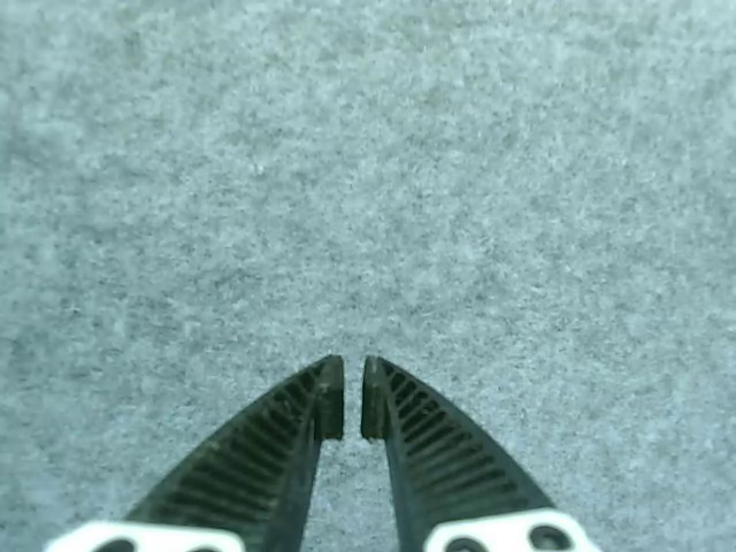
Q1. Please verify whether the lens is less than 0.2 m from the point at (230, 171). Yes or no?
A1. yes

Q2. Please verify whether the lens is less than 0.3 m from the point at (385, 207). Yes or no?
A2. yes

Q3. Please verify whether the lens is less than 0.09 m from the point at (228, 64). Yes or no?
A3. no

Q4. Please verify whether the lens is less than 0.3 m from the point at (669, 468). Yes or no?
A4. yes

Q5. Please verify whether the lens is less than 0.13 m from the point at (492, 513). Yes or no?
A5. yes

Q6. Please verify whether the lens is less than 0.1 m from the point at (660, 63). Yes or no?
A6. no

